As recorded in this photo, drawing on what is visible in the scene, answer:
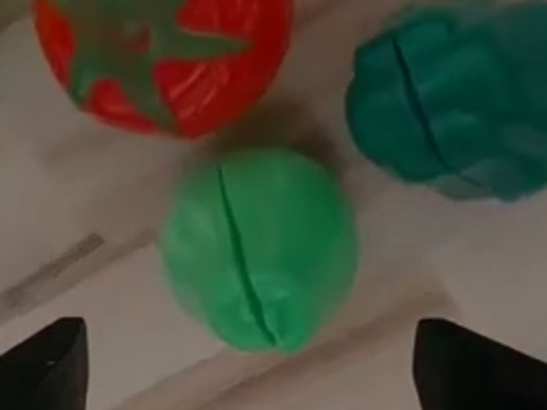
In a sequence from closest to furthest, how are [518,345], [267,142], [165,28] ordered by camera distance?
[165,28], [267,142], [518,345]

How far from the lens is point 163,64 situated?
0.131 metres

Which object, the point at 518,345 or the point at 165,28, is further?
the point at 518,345

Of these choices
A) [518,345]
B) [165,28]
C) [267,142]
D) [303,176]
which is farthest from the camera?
[518,345]

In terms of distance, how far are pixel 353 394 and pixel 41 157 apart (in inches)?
4.77

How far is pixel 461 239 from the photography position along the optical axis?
19.7 centimetres

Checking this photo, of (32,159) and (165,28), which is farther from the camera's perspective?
(32,159)

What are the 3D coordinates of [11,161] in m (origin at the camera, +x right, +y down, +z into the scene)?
(-0.076, -0.013, 0.190)

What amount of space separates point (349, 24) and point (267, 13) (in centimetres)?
4.5

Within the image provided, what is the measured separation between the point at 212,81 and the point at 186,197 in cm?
3.4

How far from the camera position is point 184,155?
0.618ft

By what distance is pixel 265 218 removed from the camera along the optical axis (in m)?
0.148

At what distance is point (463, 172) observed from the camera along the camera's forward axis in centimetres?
13.3

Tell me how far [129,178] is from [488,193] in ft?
0.315

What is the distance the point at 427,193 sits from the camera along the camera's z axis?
0.191 meters

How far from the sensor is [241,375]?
8.56 inches

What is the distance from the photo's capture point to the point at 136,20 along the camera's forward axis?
0.420ft

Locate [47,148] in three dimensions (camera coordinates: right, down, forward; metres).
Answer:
(-0.064, -0.016, 0.188)

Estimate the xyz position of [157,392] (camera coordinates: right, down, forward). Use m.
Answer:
(-0.039, 0.062, 0.221)

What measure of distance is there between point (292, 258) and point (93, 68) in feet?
0.185

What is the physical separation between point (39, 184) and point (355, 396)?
11.8 cm

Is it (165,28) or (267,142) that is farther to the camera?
(267,142)

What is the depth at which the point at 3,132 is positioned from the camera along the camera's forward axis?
0.187 meters
